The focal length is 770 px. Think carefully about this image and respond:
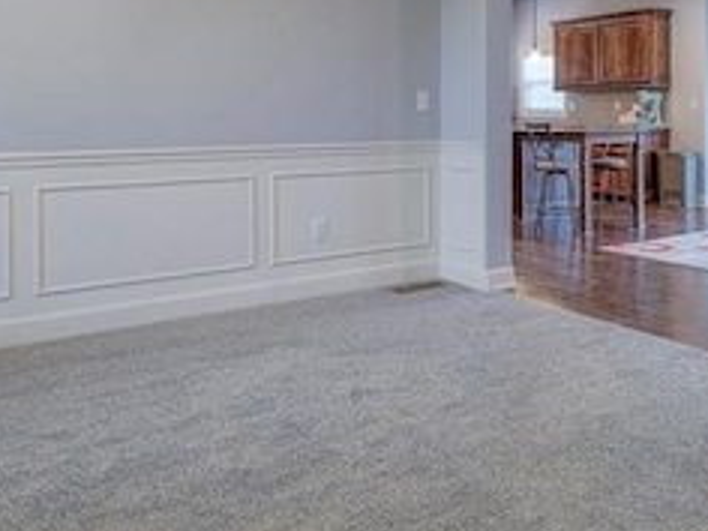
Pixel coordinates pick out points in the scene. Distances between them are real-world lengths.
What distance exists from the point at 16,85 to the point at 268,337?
167cm

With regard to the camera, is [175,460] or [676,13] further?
[676,13]

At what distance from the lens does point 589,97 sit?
31.6 ft

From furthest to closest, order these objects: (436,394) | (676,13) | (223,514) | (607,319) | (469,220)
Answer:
(676,13) > (469,220) > (607,319) > (436,394) > (223,514)

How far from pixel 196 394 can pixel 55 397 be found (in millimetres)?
528

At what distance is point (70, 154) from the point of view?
4086 millimetres

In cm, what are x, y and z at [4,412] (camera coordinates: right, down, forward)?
(-120, 48, 325)

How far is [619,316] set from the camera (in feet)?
13.1

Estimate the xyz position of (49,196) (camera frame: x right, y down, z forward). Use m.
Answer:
(-1.41, -0.38, 4.08)

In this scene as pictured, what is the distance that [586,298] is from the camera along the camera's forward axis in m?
4.40

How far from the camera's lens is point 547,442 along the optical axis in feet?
8.48

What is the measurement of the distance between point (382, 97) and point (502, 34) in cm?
85

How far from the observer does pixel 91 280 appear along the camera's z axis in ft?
13.9

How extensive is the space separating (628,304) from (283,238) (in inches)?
78.8

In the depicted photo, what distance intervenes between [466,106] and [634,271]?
1635 mm

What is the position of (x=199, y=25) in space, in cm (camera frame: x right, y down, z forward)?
(-80, -131, 421)

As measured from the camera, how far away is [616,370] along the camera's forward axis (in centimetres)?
320

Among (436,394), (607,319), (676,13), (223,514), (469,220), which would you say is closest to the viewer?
(223,514)

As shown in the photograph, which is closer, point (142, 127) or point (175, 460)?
point (175, 460)

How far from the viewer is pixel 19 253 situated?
406cm

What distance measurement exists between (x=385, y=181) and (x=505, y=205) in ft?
2.52

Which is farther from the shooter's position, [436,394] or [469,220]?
[469,220]

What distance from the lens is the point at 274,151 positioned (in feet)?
14.8
